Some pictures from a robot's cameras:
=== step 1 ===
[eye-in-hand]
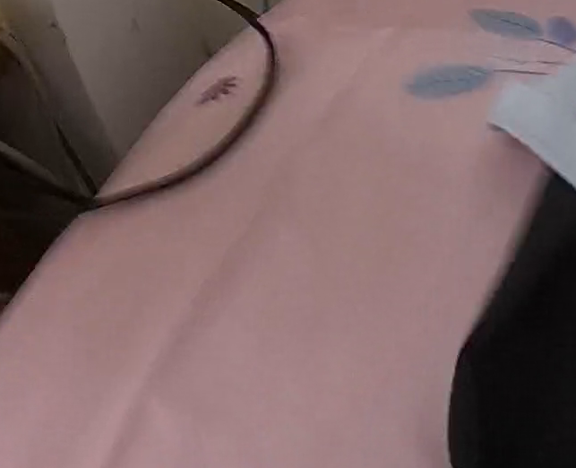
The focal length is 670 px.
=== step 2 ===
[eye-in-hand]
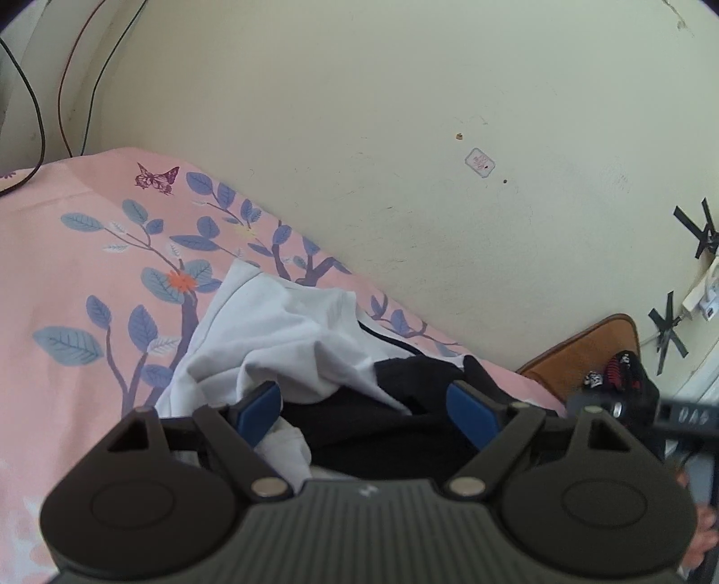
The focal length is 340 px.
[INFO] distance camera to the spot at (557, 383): 47.8 cm
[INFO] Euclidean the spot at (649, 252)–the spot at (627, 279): 6.4 cm
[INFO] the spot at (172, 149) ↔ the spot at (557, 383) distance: 66.8 cm
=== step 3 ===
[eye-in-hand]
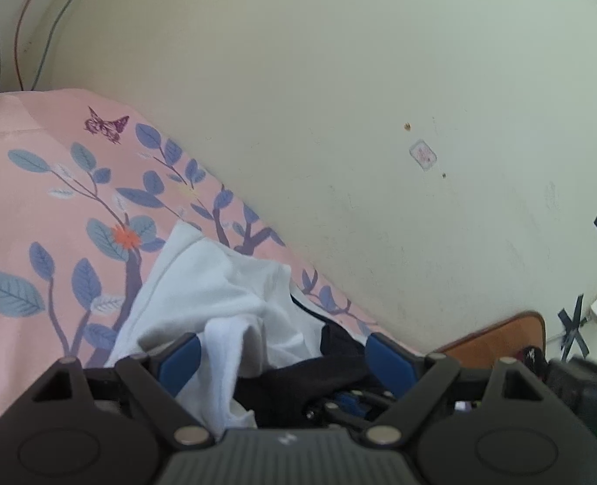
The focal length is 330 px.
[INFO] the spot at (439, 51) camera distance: 32.1 cm
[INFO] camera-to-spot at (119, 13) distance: 30.6 cm
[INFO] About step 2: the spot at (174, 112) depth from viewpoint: 32.3 cm
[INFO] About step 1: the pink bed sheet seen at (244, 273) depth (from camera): 23.4 cm
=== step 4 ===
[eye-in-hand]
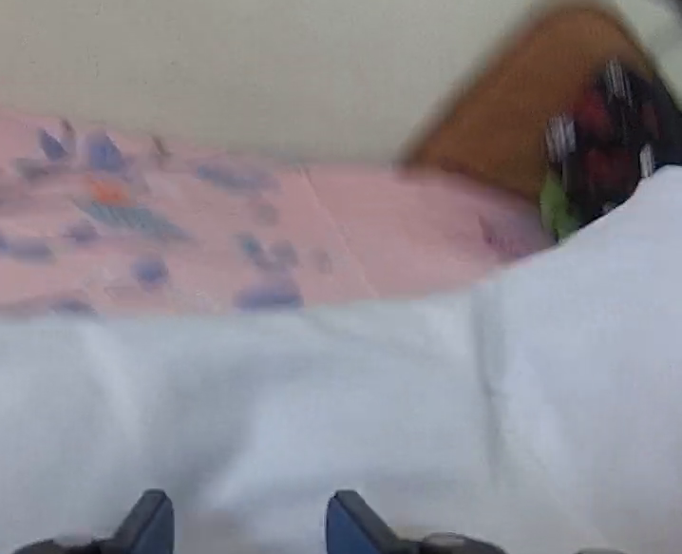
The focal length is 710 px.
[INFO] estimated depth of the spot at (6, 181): 34.4 cm
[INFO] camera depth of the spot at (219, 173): 45.2 cm
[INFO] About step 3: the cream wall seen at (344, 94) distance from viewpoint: 35.1 cm
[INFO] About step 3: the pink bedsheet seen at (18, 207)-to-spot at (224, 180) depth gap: 24.6 cm
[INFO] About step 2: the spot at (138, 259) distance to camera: 20.2 cm
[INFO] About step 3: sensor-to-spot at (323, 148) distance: 37.6 cm
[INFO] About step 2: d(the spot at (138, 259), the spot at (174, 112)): 26.2 cm
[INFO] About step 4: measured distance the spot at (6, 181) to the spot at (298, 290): 16.6 cm
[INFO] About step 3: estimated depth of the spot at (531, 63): 30.6 cm
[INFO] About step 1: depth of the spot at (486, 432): 15.3 cm
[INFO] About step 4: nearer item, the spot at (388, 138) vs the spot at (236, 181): the spot at (236, 181)
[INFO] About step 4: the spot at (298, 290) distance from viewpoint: 34.1 cm
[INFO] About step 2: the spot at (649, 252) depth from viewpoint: 38.4 cm
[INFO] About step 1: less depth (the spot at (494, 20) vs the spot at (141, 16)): the spot at (494, 20)
